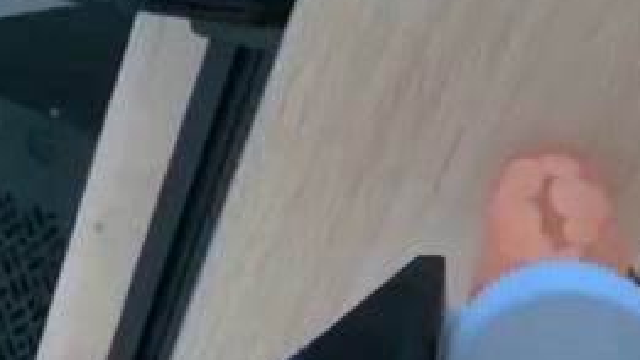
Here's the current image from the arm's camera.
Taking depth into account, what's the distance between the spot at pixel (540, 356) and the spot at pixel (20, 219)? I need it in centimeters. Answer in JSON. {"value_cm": 52.4}
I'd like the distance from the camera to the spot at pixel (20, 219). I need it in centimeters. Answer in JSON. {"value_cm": 56.0}
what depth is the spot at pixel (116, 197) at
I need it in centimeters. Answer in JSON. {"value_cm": 20.8}
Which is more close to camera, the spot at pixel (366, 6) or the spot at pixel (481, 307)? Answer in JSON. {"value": "spot at pixel (481, 307)"}
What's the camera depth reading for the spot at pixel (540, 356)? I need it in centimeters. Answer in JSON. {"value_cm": 8.0}
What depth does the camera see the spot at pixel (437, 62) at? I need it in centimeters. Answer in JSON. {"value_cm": 13.0}
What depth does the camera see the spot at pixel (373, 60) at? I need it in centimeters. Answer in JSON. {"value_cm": 13.3}
